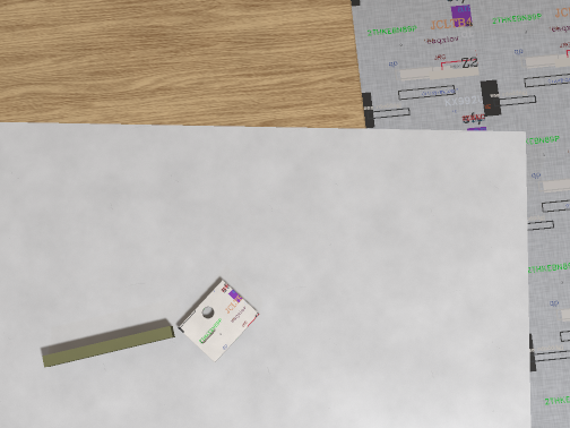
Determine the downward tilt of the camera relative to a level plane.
Approximately 80 deg.
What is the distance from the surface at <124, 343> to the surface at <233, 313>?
Approximately 11.9 centimetres.
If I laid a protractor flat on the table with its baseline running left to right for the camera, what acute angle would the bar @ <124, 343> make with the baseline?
Approximately 13 deg.
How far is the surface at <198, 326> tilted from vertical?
Approximately 90 deg.
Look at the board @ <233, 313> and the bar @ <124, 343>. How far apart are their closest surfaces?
Approximately 0.6 centimetres.
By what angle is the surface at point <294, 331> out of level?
Approximately 0 deg.
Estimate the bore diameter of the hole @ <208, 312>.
Approximately 1.3 centimetres.
